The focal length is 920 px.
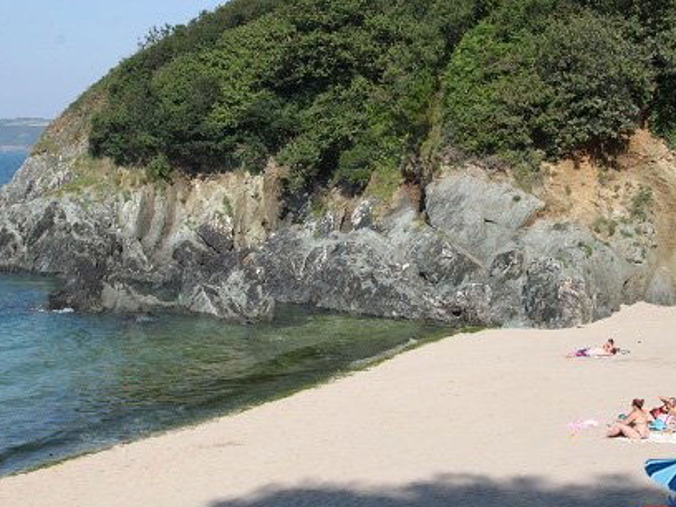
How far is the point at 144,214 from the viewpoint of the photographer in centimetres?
4613

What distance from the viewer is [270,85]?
44.9 metres

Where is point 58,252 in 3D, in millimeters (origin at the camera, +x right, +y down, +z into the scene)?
(-13516, -54, 45188)

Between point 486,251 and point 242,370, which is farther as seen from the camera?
point 486,251

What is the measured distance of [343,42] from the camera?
42321 millimetres

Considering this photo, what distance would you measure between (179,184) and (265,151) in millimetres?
5275

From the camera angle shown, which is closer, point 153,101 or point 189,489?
point 189,489

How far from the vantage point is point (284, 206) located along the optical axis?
4296 centimetres

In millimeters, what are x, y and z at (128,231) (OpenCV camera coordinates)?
(-10275, -1109, 45588)

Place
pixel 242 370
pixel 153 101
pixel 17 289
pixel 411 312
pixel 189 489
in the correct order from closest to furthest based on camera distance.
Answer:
1. pixel 189 489
2. pixel 242 370
3. pixel 411 312
4. pixel 17 289
5. pixel 153 101

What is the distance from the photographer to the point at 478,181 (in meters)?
32.4

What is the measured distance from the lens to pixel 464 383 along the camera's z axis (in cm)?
2149

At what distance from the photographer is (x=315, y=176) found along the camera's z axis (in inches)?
1636

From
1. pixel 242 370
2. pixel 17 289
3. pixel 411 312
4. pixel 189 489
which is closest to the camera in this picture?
pixel 189 489

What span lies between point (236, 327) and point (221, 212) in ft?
47.3

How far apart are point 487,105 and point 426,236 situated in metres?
5.48

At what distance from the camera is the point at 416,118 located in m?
37.1

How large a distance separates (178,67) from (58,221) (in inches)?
429

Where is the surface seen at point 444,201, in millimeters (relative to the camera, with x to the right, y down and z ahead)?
(3818, -1865, 32706)

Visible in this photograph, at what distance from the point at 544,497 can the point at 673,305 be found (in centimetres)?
1783

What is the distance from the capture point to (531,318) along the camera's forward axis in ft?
92.0

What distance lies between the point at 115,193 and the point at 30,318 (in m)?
15.3
